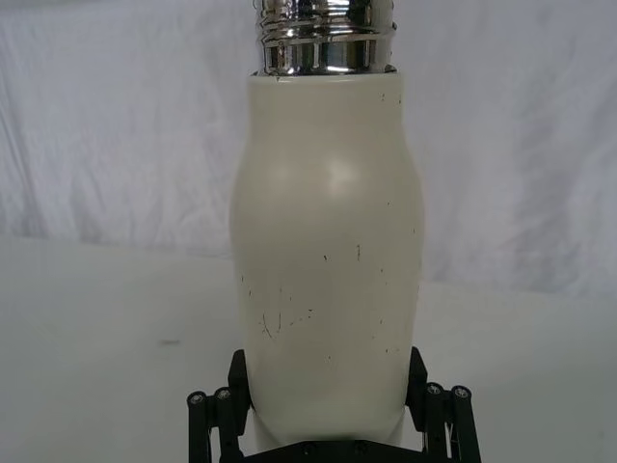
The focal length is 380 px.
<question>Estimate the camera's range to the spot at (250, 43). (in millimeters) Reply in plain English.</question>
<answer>The camera sees the spot at (250, 43) at a depth of 435 mm.</answer>
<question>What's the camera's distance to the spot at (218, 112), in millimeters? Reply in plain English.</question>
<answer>From where the picture was taken, the spot at (218, 112) is about 476 mm away.</answer>
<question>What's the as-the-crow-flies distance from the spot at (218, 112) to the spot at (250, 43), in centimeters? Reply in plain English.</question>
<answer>In the real scene, the spot at (218, 112) and the spot at (250, 43) are separated by 9.0 cm, point to point.</answer>
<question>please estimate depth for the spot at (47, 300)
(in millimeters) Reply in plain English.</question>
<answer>The spot at (47, 300) appears at a camera distance of 401 mm.</answer>
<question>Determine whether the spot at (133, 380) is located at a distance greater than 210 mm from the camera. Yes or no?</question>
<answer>Yes</answer>
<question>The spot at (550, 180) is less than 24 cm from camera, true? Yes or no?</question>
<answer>No</answer>
